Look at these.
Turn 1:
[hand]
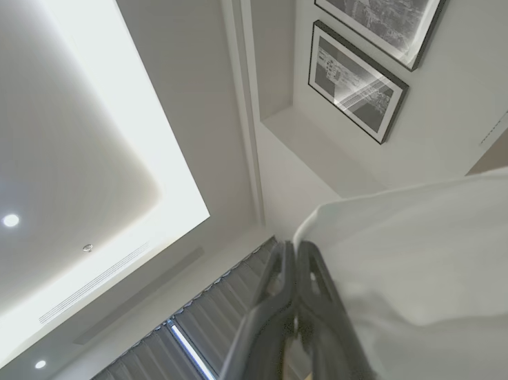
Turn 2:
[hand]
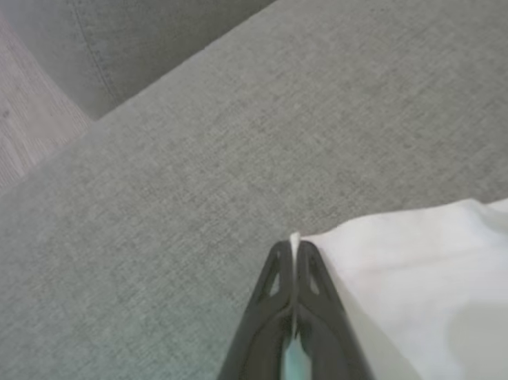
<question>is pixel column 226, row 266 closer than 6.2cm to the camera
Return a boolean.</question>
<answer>false</answer>
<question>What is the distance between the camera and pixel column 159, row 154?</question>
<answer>about 12cm</answer>
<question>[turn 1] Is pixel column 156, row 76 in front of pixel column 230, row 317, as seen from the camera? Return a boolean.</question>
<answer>true</answer>
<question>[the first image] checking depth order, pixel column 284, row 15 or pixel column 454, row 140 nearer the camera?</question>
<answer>pixel column 454, row 140</answer>
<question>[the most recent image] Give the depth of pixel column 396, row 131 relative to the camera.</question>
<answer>about 11cm</answer>
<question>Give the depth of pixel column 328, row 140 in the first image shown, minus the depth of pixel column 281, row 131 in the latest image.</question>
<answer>214cm</answer>
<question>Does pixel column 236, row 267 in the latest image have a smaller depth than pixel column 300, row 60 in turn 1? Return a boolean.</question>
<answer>true</answer>
